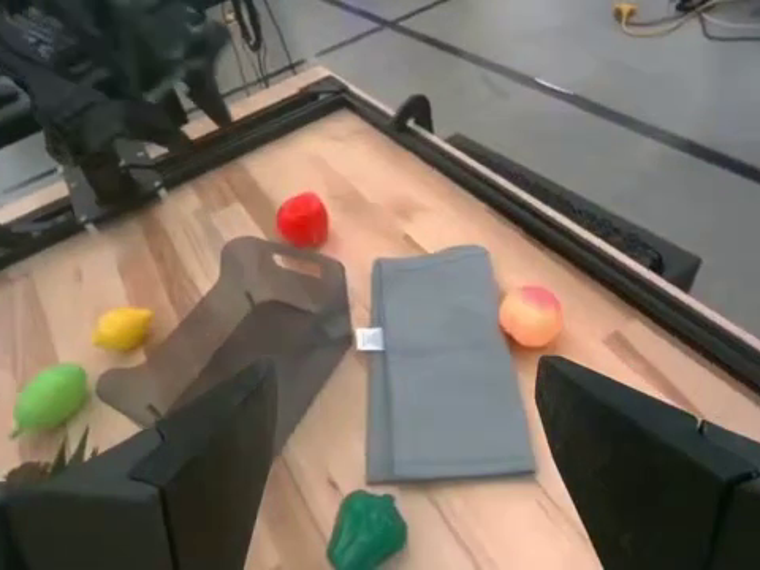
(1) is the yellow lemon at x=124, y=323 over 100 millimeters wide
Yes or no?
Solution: no
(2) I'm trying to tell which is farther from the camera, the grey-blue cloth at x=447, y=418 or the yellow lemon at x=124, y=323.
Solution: the yellow lemon
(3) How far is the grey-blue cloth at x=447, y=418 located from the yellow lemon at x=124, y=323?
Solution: 333 millimeters
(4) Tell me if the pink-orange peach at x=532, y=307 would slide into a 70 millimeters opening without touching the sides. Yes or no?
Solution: yes
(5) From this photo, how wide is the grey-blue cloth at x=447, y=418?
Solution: 119 millimeters
